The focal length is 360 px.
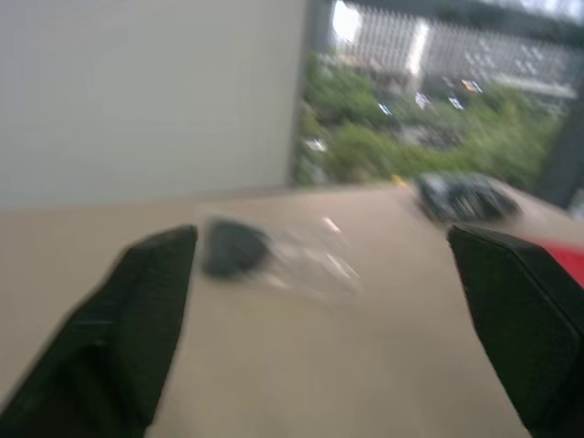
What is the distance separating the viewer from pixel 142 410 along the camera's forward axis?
6.8 centimetres

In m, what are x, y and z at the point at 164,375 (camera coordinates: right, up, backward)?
(-0.027, -0.034, -0.077)

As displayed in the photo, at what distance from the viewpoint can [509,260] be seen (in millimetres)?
74

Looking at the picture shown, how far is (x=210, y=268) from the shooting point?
42.6 cm

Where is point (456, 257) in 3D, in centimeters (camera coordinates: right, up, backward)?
(4.5, -1.0, -9.8)

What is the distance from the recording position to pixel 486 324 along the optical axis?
0.081 metres

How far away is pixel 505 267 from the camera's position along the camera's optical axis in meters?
0.075

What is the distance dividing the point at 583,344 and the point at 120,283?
0.260 feet

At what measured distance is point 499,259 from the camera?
7.7 centimetres

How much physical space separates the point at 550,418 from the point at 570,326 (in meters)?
0.018

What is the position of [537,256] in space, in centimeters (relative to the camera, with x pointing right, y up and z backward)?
(5.0, -0.7, -7.2)

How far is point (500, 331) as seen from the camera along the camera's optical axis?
0.248 ft

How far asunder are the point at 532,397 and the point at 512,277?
2.2cm

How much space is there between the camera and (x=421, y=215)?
0.667 m

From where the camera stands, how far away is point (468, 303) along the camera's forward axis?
9.0 centimetres

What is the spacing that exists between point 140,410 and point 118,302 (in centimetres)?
2.2

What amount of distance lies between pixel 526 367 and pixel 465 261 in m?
0.030
